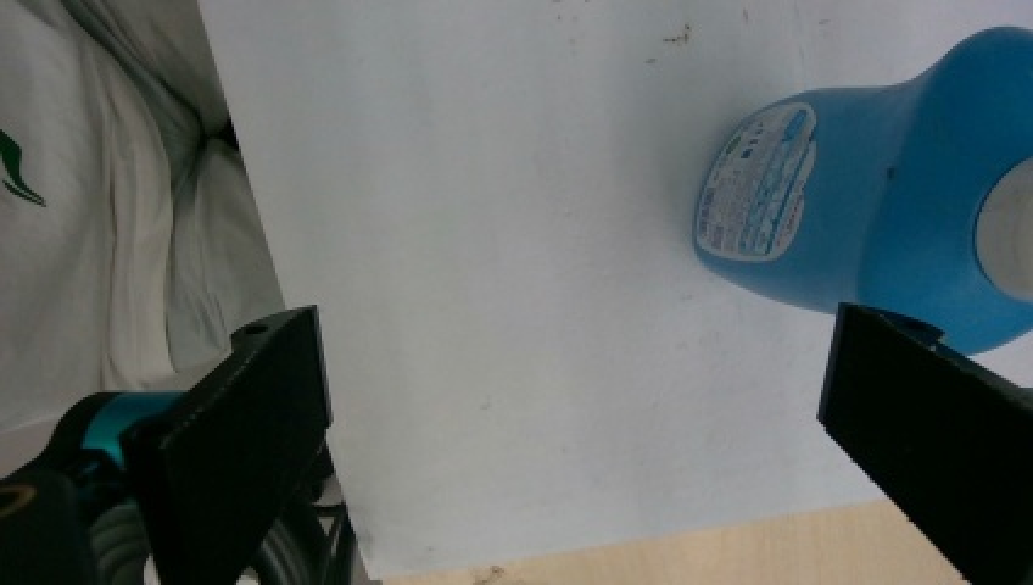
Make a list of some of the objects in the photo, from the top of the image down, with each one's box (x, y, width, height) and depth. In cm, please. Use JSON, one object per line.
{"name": "white fabric bag", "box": [0, 0, 283, 431], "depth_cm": 38.9}
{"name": "blue plastic bottle", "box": [694, 29, 339, 324], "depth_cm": 12.1}

